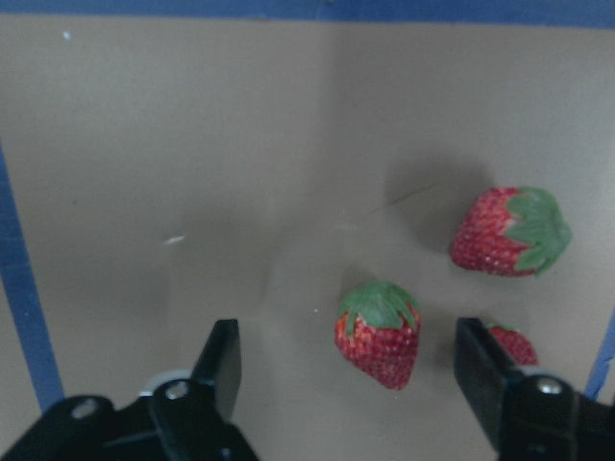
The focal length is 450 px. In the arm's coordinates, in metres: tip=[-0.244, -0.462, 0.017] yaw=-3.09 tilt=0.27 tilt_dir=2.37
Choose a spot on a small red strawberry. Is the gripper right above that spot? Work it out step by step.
Small red strawberry: at (379, 322)
Where the gripper would land: (347, 338)
Error right in the image ≈ 0.008 m
Error up in the image ≈ 0.012 m
Image right, in the arm's axes = (cos(yaw), sin(yaw)) = (cos(-3.09), sin(-3.09)) = (-0.999, -0.052)
Image up, in the arm's axes = (-sin(yaw), cos(yaw)) = (0.052, -0.999)
Move = error right * image right + error up * image up = 0.008 * (-0.999, -0.052) + 0.012 * (0.052, -0.999) = (-0.007, -0.012) m
New position = tip + move = (-0.244, -0.462) + (-0.007, -0.012) = (-0.251, -0.474) m
Length of the move = sqrt((-0.007)^2 + (-0.012)^2) = 0.014 m
Lined up (within 0.02 m)? 0.014 < 0.02, so yes
